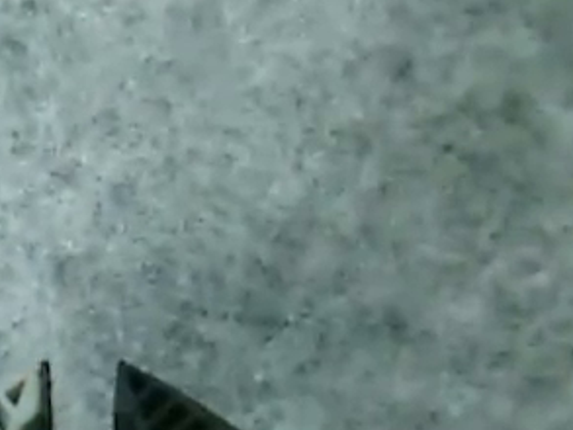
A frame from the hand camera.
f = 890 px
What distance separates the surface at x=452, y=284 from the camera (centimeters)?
I'd estimate 15.2 cm.
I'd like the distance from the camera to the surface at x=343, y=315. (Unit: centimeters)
The camera is 15.2 cm from the surface at x=343, y=315.
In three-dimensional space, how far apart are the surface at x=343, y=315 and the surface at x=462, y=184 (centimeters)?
Around 2.9 cm.
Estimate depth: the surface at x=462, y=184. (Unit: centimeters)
The camera is 15.1 cm from the surface at x=462, y=184.
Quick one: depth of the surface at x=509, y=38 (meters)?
Estimated at 0.149 m.
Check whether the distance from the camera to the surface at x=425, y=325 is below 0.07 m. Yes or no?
No.
